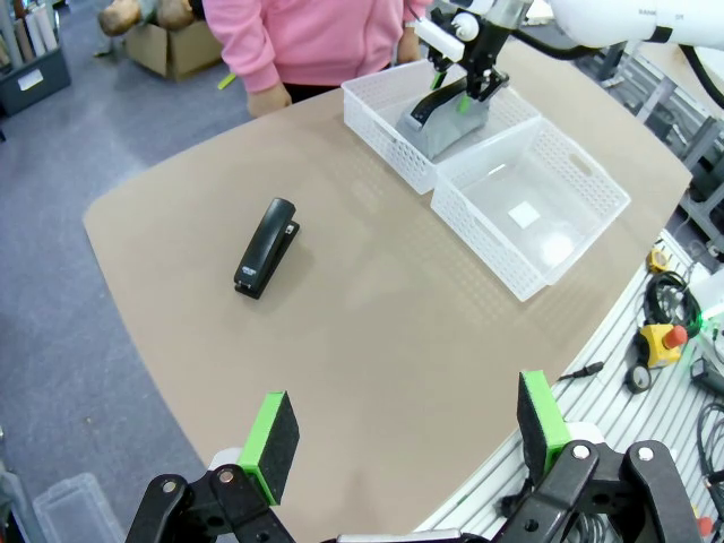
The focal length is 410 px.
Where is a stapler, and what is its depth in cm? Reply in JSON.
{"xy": [266, 248], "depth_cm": 46.1}
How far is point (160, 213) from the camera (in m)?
0.517
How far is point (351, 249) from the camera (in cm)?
53.4
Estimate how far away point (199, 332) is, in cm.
44.9
